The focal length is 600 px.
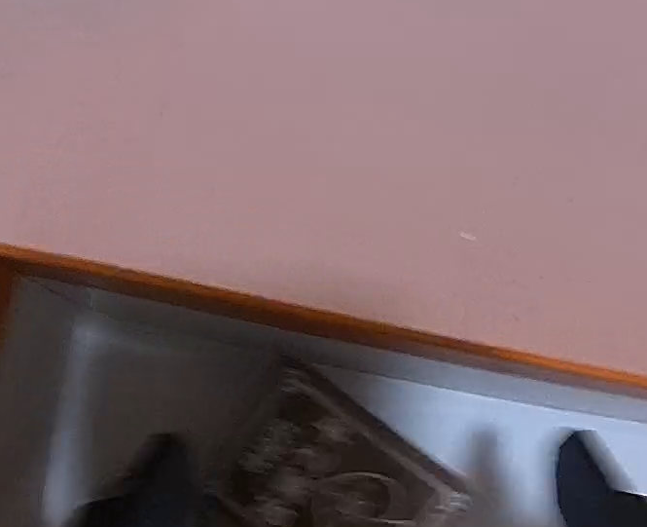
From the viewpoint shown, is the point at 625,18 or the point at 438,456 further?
the point at 625,18

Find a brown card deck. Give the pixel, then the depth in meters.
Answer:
(344,489), 0.143 meters

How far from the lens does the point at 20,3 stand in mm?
167

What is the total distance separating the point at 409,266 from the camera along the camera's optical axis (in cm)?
16.4

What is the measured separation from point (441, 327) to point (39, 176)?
0.397 feet

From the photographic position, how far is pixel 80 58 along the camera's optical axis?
0.542 feet

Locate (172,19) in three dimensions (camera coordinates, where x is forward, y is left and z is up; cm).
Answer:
(17.1, 4.7, 7.5)

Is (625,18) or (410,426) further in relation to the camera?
(625,18)

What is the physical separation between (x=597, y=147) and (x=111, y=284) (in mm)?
154

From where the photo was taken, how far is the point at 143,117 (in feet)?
0.536

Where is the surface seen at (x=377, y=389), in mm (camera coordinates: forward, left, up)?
(155, -14, -33)

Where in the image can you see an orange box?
(471, 348)

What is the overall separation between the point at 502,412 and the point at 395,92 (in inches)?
3.87

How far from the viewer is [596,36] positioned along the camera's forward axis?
0.619 feet

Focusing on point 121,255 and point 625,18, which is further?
point 625,18

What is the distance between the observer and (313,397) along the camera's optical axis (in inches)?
5.80

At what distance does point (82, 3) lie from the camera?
6.65 inches

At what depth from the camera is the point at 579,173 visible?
0.176 m

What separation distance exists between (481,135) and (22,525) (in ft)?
0.542
